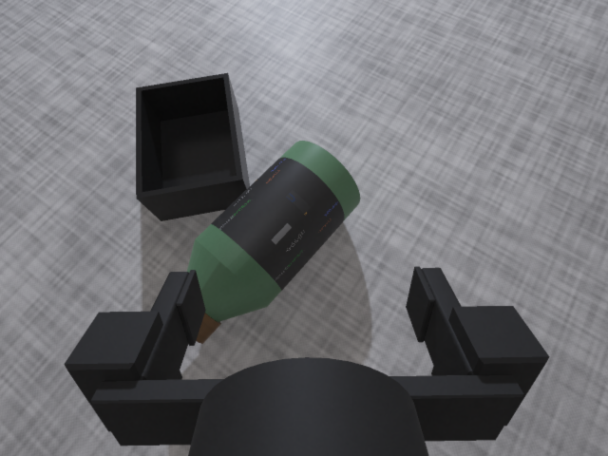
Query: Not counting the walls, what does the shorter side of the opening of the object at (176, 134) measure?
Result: 56 mm
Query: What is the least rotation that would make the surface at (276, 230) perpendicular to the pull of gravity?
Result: 23 degrees
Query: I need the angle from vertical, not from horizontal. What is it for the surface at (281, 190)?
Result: 85 degrees
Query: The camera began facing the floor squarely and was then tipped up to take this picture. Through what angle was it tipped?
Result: 22 degrees
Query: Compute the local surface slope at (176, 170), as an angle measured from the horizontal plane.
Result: 0 degrees
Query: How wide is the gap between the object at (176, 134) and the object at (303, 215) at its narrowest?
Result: 6 mm
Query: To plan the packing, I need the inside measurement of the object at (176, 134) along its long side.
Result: 79 mm
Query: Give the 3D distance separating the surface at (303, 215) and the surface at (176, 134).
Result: 139 mm
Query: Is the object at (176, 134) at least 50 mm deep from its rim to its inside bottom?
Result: No
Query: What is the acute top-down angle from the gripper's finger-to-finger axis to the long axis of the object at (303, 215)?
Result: 48 degrees
